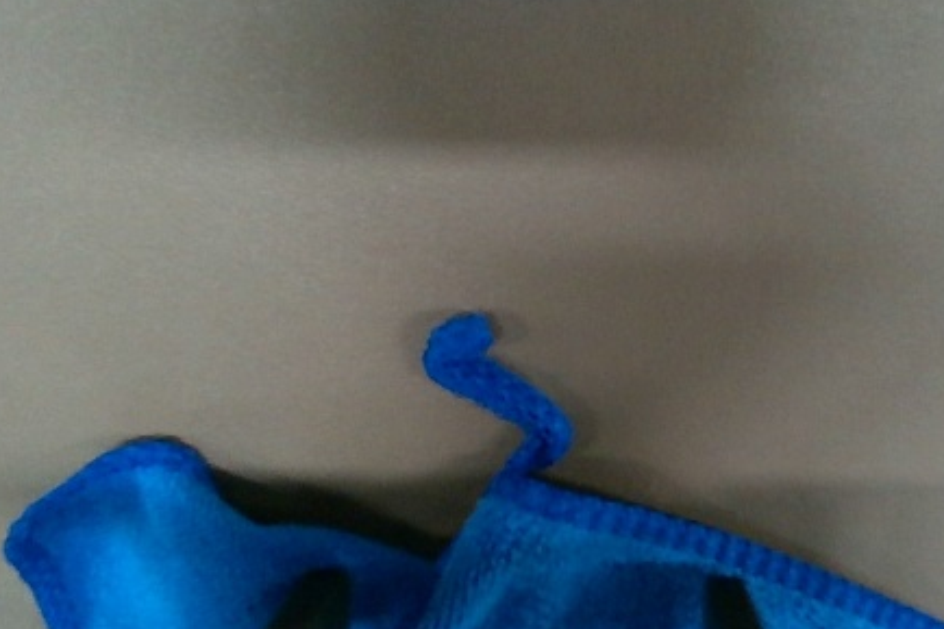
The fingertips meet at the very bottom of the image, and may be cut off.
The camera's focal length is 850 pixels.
### The towel at [581, 575] sideways from the fingers: how far? Report lengths in m.
right: 0.010

### The towel at [581, 575]: how far above or below the gripper axis, as the wrist camera sees it? Report lengths in m.
up: 0.013

